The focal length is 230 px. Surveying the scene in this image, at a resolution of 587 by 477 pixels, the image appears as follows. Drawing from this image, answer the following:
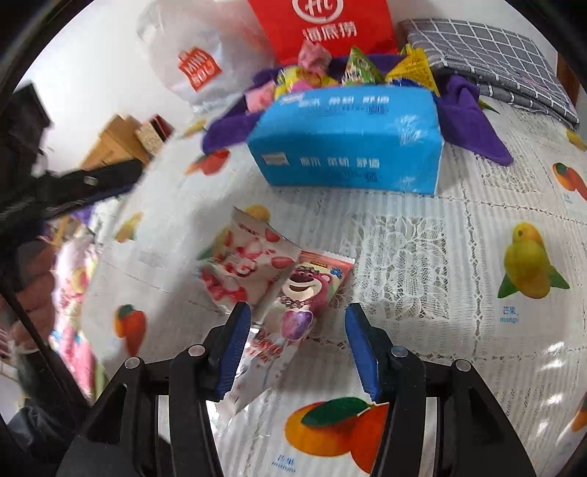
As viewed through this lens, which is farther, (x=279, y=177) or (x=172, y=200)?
(x=172, y=200)

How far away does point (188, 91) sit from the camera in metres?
0.373

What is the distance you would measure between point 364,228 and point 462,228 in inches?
3.02

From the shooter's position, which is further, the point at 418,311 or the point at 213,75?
the point at 213,75

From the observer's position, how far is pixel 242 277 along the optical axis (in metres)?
0.152

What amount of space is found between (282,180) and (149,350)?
0.210 meters

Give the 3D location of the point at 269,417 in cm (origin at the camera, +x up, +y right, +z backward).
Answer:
(-10.9, -1.9, -11.7)

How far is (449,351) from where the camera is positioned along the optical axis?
101 mm

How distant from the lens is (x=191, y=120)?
43.5 centimetres

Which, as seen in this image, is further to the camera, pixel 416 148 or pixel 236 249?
pixel 236 249

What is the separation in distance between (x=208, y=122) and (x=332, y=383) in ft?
1.540

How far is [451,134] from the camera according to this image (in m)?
0.163

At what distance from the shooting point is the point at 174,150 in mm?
366

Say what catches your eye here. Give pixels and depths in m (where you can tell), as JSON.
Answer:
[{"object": "pink bear lollipop packet", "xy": [301, 294]}, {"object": "red-and-white strawberry snack bag", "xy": [239, 268], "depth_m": 0.156}, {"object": "blue tissue pack", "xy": [352, 143], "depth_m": 0.143}]

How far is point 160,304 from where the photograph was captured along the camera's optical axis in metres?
0.191

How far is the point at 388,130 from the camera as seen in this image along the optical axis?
0.408 feet

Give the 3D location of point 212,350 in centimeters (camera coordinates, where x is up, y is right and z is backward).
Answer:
(-3.8, -3.2, -7.5)

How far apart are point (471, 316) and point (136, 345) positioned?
0.291 metres
